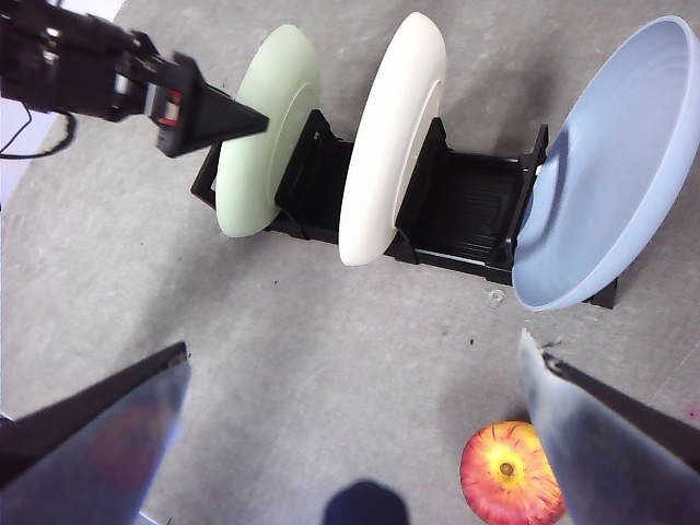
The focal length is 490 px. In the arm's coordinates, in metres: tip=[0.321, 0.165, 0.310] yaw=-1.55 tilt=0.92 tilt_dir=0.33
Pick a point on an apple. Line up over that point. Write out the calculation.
Apple: at (509, 474)
Going straight down, the gripper lands at: (485, 455)
Gap right in the picture ≈ 0.013 m
Gap up in the picture ≈ -0.011 m
Picture right, in the arm's axes = (cos(yaw), sin(yaw)) = (cos(-1.55), sin(-1.55)) = (0.021, -1.000)
Picture up, in the arm's axes = (-sin(yaw), cos(yaw)) = (1.000, 0.021)
Move = gap right * picture right + gap up * picture up = 0.013 * (0.021, -1.000) + (-0.011) * (1.000, 0.021) = (-0.011, -0.013) m
Target = tip + move = (0.321, 0.165) + (-0.011, -0.013) = (0.310, 0.152) m
Length of the move = sqrt((-0.011)^2 + (-0.013)^2) = 0.017 m
Lined up already (within 0.02 m)? 0.017 < 0.02, so yes
